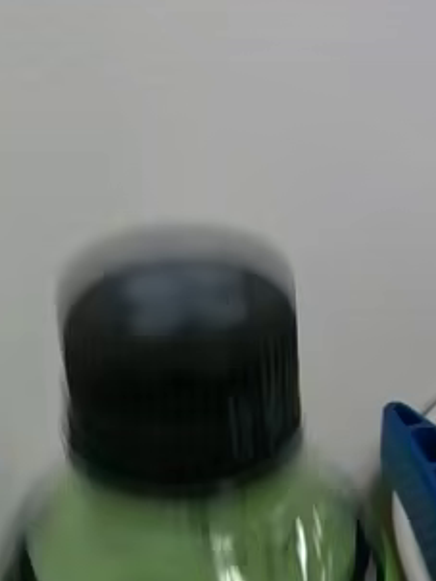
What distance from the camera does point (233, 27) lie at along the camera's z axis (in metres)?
0.221

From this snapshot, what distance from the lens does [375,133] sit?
0.265m

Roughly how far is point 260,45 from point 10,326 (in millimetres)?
113

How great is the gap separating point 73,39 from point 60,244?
0.055 m

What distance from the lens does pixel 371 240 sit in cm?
27.9

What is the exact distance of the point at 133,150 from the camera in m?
0.212

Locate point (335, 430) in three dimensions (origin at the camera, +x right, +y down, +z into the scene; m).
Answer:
(0.046, 0.055, 0.306)

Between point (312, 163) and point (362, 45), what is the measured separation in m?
0.045

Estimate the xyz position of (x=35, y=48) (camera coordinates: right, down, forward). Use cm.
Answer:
(-4.7, -6.2, 18.7)

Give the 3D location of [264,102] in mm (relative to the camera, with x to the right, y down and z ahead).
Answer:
(15, -59, 234)

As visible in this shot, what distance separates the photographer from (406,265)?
29.9 cm

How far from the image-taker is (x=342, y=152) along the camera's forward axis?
0.258 m

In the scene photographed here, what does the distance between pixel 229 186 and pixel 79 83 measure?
59 millimetres

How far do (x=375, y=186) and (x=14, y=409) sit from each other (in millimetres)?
147

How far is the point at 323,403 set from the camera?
295mm

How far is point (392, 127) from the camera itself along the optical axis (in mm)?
270

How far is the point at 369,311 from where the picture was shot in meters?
0.294

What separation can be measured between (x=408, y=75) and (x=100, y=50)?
0.124m
